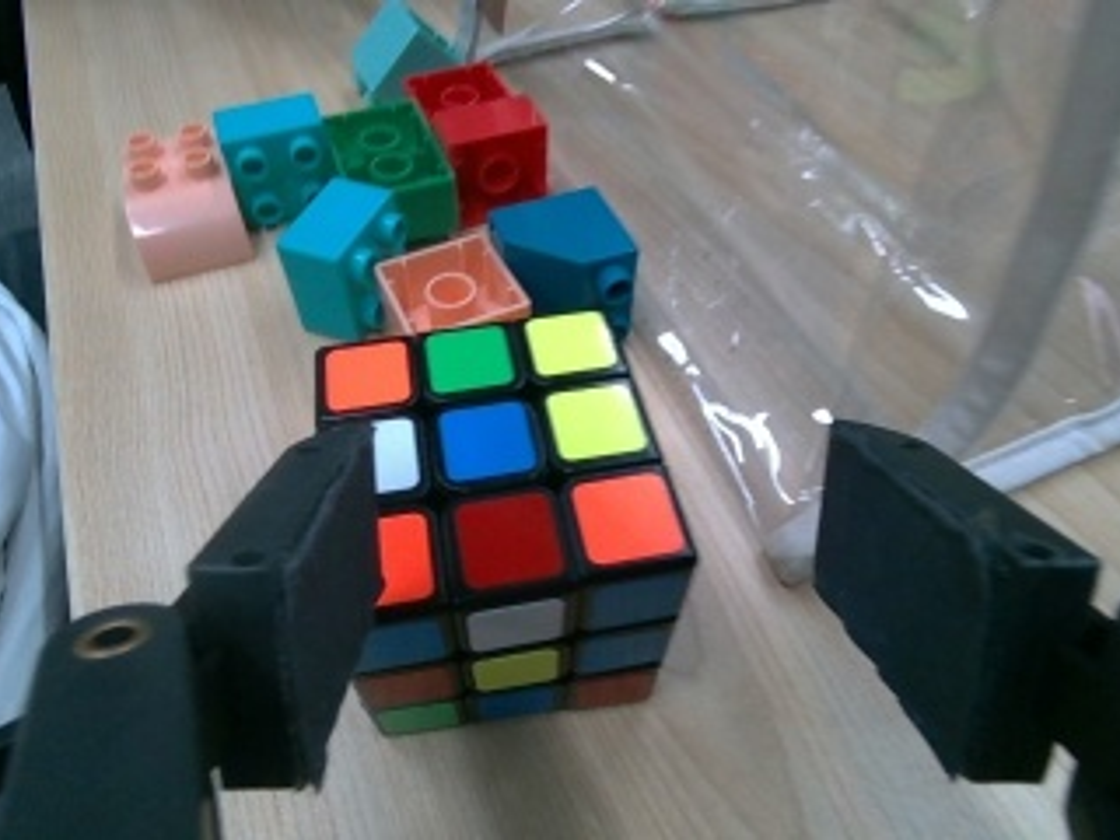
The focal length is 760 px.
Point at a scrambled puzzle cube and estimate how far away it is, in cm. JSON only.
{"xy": [537, 551], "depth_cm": 11.7}
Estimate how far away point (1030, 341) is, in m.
0.211
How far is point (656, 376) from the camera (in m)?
0.210
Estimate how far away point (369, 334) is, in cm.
21.7
